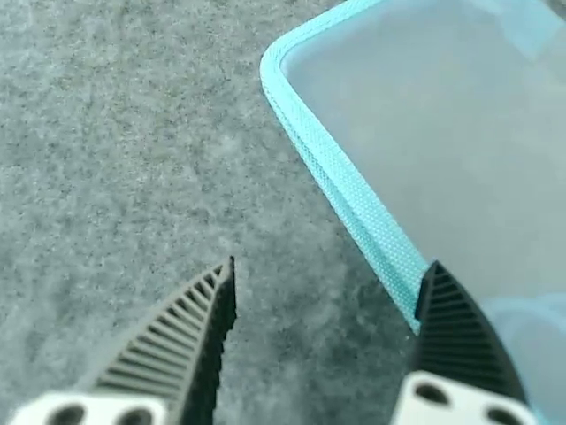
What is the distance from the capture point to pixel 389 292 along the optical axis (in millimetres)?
147

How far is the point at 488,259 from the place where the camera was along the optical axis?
153 mm

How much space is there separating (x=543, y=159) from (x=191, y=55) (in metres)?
0.17

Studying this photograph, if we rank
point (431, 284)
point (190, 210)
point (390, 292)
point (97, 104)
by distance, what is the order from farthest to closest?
point (97, 104) → point (190, 210) → point (390, 292) → point (431, 284)

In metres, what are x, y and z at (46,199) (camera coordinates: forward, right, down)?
(0.171, -0.101, -0.006)

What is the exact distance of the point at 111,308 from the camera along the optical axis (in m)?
0.15

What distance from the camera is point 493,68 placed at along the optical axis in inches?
7.33

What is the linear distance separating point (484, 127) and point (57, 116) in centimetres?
19.3

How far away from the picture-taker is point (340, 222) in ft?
0.54

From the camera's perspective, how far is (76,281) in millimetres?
159

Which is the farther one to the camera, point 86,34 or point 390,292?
point 86,34

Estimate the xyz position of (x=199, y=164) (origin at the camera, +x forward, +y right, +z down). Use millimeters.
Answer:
(175, -36, -22)

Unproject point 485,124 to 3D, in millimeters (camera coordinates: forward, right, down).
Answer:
(176, 90, -39)

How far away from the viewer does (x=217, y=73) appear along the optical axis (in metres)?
0.19

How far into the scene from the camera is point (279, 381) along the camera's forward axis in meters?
0.14

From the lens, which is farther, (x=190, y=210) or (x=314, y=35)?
(x=314, y=35)

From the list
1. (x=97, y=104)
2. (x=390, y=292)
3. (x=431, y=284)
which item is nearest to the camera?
(x=431, y=284)

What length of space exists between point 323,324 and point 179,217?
7.2 centimetres

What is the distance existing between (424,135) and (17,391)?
189 millimetres

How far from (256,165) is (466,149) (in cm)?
9.0

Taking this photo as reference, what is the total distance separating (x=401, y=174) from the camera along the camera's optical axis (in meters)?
0.17

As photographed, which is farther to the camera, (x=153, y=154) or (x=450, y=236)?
(x=153, y=154)

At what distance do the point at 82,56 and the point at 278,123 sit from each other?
105 mm
